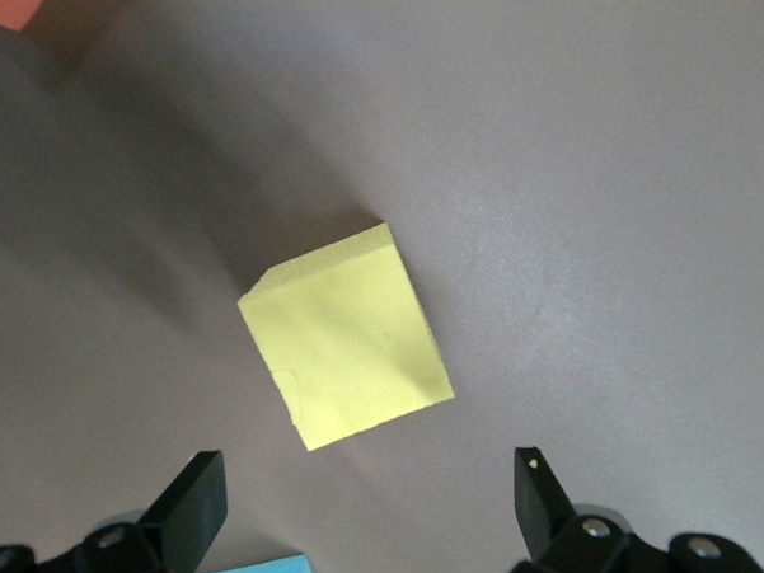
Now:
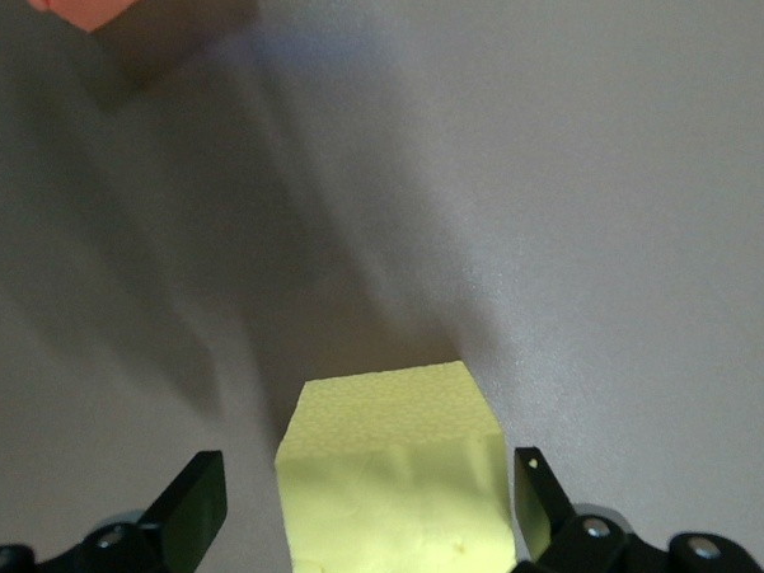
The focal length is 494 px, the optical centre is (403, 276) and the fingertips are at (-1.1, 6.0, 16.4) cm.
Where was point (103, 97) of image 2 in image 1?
[46, 79]
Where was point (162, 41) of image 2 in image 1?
[75, 23]
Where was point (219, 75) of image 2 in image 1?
[129, 41]
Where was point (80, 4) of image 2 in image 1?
[4, 6]
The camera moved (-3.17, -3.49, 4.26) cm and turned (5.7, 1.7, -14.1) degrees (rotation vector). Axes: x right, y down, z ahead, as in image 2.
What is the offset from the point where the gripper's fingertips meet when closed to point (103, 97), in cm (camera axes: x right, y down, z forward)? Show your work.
In image 1: (46, 79)
Lens distortion: small
Without the rotation = (46, 79) rotated by (-5.7, -1.7, 14.1) degrees = (91, 50)
Parallax in y = 50 − 97 = -47 px
Pixels from centre = 50 − 276 = -226 px
Depth = (focal length × move down − pixels from centre × move ahead) / parallax = (494 × (-3.49) − (-226) × 4.26) / (-47) = (-1724.06 − (-962.76)) / (-47) = -761.3 / (-47) = 16.2 cm
Right of the camera = (x − centre x) × depth / focal length = (103 − 403) × 16.2 / 494 = -9.8 cm
Down from the camera = (y − centre y) × depth / focal length = (97 − 276) × 16.2 / 494 = -5.9 cm
Offset = (right, down, depth) − fingertips = (-9.8, -5.9, 16.2) − (-1.1, 6.0, 16.4) = (-8.7, -11.9, -0.2) cm
Between the fingers? no
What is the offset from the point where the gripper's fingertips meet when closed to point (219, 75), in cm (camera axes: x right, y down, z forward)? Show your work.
In image 1: (129, 41)
Lens distortion: small
Without the rotation = (129, 41) rotated by (-5.7, -1.7, 14.1) degrees = (181, 37)
Parallax in x = 181 − 219 = -38 px
Pixels from centre = 181 − 403 = -222 px
Depth = (focal length × move right − pixels from centre × move ahead) / parallax = (494 × (-3.17) − (-222) × 4.26) / (-38) = (-1565.98 − (-945.72)) / (-38) = -620.26 / (-38) = 16.3 cm
Right of the camera = (x − centre x) × depth / focal length = (219 − 403) × 16.3 / 494 = -6.1 cm
Down from the camera = (y − centre y) × depth / focal length = (75 − 276) × 16.3 / 494 = -6.6 cm
Offset = (right, down, depth) − fingertips = (-6.1, -6.6, 16.3) − (-1.1, 6.0, 16.4) = (-5.0, -12.6, -0.1) cm
Between the fingers? no
